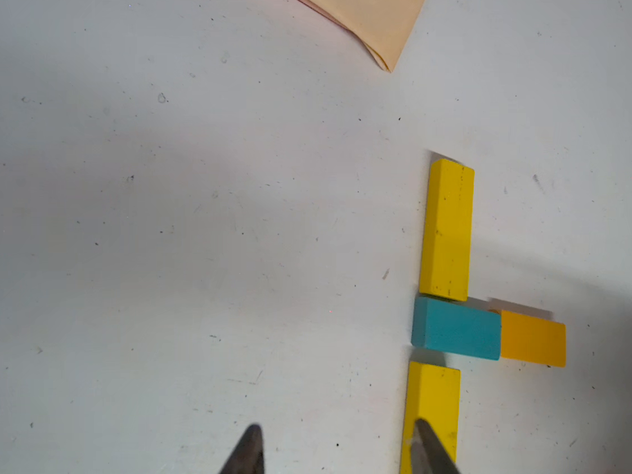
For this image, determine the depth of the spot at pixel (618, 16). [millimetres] about 393 mm
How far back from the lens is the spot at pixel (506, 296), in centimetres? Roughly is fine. about 28 cm
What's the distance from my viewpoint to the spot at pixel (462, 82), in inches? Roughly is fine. about 12 in
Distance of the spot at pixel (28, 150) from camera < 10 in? yes
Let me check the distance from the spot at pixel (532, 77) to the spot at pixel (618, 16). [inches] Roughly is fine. about 7 in
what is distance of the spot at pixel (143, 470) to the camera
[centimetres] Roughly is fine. about 19 cm
